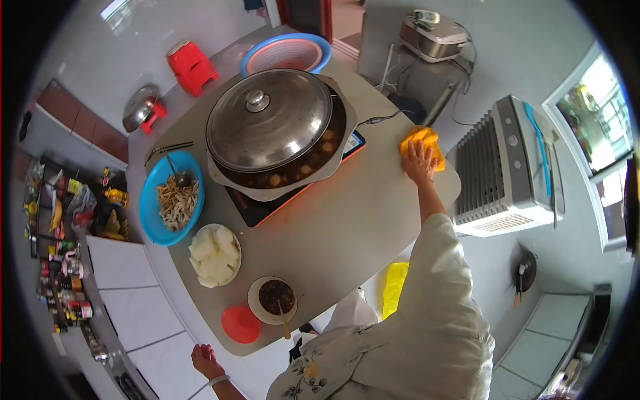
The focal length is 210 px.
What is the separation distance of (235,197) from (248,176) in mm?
79

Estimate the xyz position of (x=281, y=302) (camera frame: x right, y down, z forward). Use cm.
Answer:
(-11.8, 25.8, 49.2)

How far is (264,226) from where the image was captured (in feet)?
1.892

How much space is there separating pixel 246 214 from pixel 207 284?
232 mm

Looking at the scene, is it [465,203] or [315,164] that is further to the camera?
[465,203]

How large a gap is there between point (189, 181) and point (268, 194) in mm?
392

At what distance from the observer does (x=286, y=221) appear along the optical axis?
1.902ft

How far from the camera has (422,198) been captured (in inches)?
18.46

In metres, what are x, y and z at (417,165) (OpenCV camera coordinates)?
(0.255, -0.108, 0.533)

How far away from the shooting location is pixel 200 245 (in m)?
0.492

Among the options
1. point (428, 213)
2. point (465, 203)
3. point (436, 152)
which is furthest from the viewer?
point (465, 203)

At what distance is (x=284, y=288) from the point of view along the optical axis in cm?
50.2

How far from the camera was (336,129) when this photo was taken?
49.3 cm

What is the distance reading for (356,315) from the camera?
60.0 cm

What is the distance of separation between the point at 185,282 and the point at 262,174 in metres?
0.460

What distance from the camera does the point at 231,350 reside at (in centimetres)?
45.3

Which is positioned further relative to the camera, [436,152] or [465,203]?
[465,203]

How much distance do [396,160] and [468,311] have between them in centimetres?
49.9

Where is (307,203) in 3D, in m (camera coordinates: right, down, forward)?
(-0.053, -0.003, 0.587)

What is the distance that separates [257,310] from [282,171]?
1.191ft

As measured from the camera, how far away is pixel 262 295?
50.1cm

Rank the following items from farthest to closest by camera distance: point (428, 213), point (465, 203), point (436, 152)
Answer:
point (465, 203) → point (436, 152) → point (428, 213)
